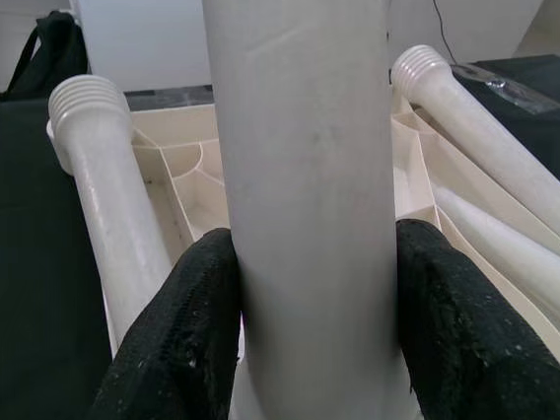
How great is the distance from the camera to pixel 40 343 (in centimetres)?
20.8

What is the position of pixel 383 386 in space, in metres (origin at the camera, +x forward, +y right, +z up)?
(0.084, 0.021, -0.037)

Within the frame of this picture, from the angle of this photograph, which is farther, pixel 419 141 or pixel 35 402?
pixel 419 141

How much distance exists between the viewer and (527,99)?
487 mm

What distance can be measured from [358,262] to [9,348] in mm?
209

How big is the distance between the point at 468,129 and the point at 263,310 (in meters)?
0.301

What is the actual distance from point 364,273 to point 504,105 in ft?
1.561

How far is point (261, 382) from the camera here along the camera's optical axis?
0.086m

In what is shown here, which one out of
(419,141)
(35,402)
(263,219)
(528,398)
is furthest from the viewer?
(419,141)

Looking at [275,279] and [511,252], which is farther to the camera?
[511,252]

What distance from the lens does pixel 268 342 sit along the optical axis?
0.082 meters

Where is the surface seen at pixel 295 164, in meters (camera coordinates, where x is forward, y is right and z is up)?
(0.071, 0.003, 0.008)

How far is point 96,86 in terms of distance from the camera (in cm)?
26.5

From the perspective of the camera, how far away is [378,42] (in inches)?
2.89

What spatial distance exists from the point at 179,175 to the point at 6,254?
0.112m

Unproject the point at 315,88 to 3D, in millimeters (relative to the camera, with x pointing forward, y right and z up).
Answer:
(69, 6, 21)

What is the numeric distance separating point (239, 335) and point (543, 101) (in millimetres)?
552

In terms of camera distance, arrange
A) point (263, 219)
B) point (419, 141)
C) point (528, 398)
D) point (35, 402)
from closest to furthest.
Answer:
point (528, 398)
point (263, 219)
point (35, 402)
point (419, 141)

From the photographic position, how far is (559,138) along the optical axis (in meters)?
0.425

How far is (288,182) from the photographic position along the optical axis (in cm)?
7.2

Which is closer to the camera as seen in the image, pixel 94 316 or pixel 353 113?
pixel 353 113

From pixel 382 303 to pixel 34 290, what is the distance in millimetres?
217

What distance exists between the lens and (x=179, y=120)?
0.285 meters
